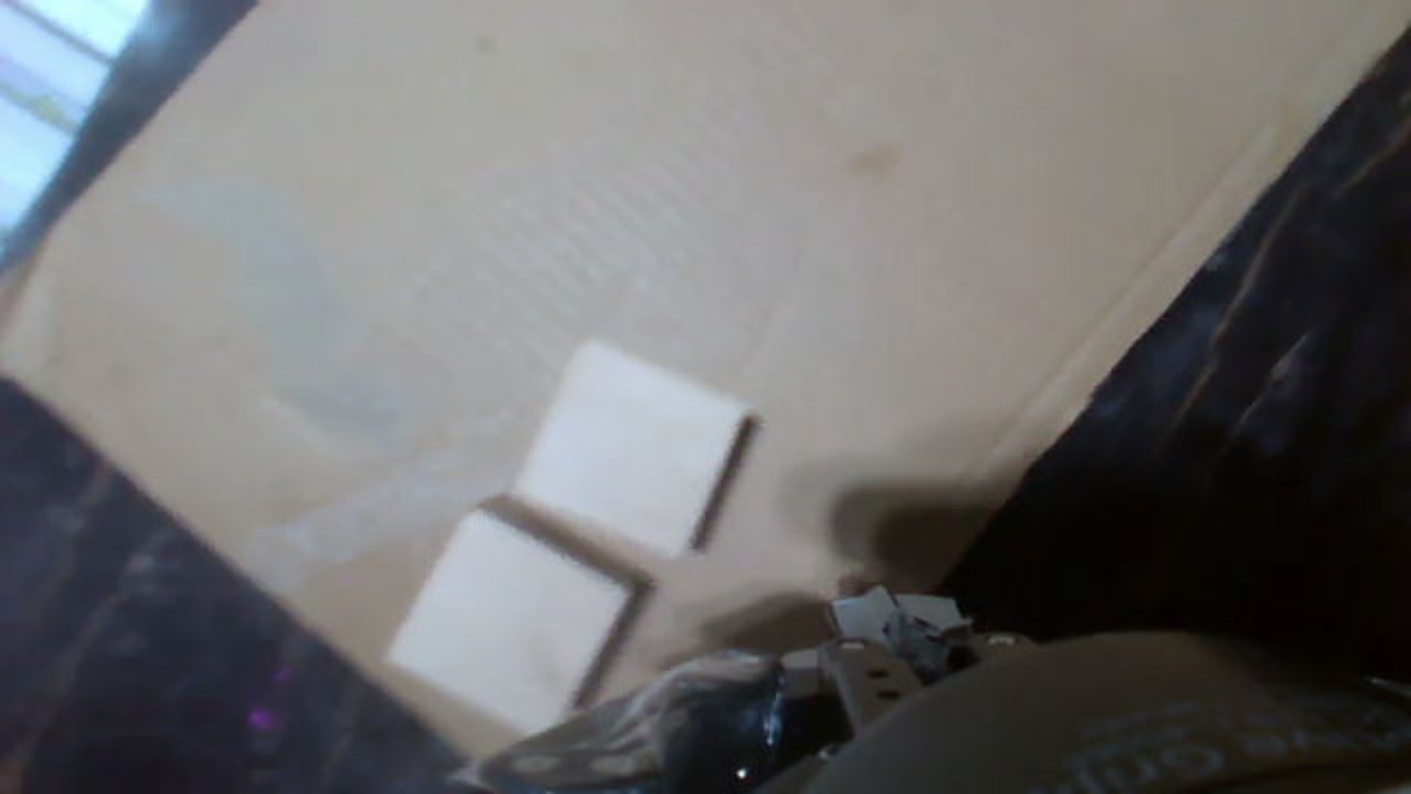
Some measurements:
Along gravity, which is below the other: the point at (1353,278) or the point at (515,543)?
It's the point at (1353,278).
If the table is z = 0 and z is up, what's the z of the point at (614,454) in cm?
Its height is 5.5 cm.
